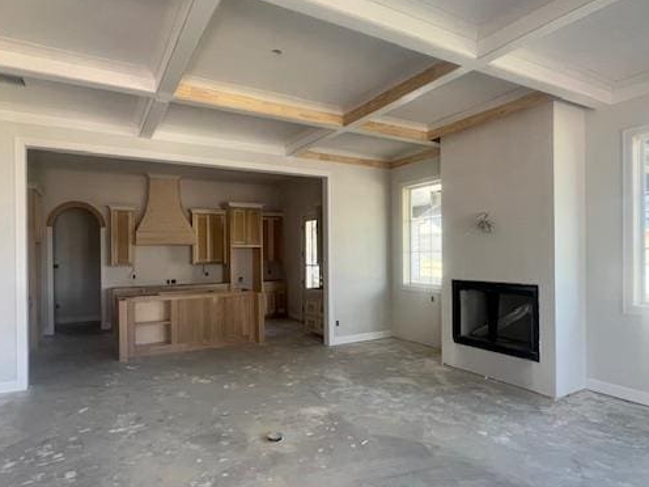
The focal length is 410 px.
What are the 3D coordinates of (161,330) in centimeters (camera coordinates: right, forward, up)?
(-239, 590, -128)

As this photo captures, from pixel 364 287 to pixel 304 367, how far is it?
193 cm

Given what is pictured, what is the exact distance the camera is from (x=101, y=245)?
769 cm

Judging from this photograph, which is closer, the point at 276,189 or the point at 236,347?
the point at 236,347

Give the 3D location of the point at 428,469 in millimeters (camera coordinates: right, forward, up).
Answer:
(669, 2585, -1457)

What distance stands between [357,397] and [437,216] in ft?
9.97

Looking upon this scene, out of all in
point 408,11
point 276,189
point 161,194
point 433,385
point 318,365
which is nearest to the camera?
point 408,11

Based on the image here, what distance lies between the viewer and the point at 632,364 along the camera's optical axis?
3.78 m

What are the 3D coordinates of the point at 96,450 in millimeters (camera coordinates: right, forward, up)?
(-1627, 2824, -1480)

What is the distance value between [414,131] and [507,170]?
4.17 feet

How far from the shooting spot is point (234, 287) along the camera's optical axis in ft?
28.2

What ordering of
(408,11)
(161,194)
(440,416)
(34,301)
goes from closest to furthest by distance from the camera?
1. (408,11)
2. (440,416)
3. (34,301)
4. (161,194)

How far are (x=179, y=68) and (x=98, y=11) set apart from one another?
0.61 m

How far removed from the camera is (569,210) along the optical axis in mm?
3997

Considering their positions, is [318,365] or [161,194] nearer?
[318,365]

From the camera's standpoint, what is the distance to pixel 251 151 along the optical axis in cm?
564

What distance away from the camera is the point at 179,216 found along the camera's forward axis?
26.0ft

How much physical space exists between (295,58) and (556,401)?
381cm

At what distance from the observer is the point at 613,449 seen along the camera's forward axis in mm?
2838

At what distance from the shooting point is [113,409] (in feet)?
11.8

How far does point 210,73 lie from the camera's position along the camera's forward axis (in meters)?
3.56

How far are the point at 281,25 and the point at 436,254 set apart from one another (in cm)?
401

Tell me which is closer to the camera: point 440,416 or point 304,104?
point 440,416
